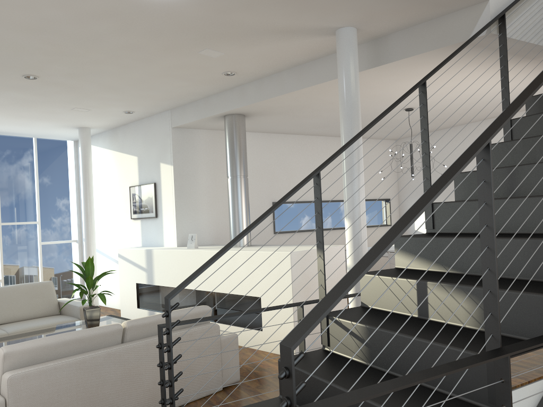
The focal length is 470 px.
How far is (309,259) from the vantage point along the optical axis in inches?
154

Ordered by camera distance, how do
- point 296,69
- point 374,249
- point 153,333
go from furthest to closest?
point 296,69 > point 153,333 > point 374,249

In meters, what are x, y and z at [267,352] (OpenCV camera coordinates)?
(-0.03, 1.14, 3.92)

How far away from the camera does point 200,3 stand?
9.08ft

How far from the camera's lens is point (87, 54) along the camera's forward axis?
3502 mm

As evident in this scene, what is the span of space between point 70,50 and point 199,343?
2275 millimetres

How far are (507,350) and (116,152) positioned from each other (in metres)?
5.68

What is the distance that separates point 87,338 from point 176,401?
0.69 metres

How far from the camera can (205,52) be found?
11.7 ft

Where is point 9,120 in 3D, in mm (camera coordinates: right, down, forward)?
(-3034, -1111, 5450)

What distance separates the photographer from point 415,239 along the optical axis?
91.6 inches

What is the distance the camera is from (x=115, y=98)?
15.5ft

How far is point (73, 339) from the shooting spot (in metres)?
2.48

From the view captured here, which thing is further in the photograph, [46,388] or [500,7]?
[500,7]

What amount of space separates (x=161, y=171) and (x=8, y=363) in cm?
344

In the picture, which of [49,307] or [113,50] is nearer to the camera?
[113,50]

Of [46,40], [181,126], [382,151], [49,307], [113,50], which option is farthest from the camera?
[382,151]

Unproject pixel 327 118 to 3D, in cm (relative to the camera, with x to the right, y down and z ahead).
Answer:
(62, -108, 523)

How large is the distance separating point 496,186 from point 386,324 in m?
1.08

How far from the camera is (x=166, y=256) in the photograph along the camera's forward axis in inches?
194

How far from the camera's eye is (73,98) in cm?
468

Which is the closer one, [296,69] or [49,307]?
[296,69]

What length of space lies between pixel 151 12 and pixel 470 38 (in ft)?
6.30
